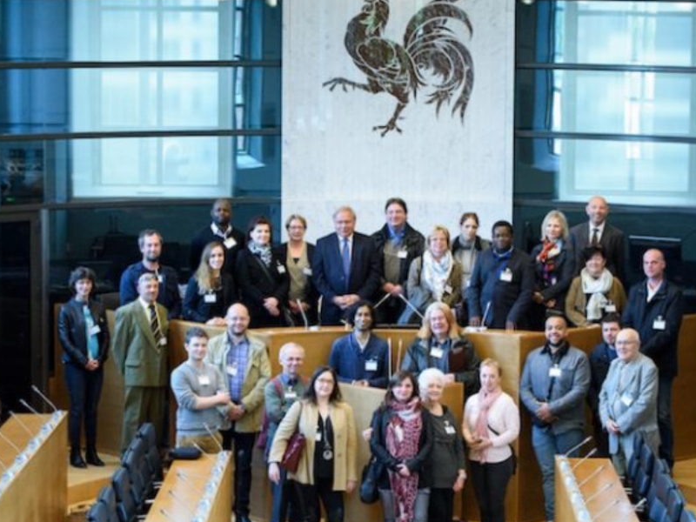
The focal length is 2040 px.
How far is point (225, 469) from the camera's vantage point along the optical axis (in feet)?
42.4

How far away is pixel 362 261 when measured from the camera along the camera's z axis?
14712 mm

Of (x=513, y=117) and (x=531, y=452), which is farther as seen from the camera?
(x=513, y=117)

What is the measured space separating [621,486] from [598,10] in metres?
6.18

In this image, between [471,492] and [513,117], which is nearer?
[471,492]

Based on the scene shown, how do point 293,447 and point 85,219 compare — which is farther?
point 85,219

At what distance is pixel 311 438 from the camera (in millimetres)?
13036

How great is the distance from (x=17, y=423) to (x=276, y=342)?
1844 millimetres

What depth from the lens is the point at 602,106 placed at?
1757 cm

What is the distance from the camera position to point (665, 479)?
1202 cm

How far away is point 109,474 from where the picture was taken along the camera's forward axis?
1479cm

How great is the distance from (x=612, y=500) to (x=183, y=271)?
6.32 meters

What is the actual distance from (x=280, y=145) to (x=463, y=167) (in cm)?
160

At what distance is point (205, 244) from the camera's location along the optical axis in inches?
592

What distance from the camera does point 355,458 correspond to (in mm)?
13233

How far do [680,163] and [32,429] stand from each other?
645 cm

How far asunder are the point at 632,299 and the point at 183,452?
353 cm

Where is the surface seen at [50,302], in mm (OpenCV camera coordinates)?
(-2426, 338, 16700)

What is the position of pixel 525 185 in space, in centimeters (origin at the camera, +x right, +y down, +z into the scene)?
(154, -65, 1767)

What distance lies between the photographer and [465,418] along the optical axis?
44.3 ft

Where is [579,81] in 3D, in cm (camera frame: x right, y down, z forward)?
(200, -155, 1761)
